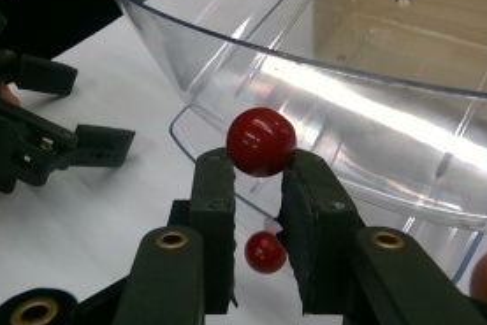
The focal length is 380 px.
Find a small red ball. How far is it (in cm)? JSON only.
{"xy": [264, 248], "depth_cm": 14.6}
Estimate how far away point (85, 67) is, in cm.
32.0
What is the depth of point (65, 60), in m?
0.33
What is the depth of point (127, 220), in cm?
21.5
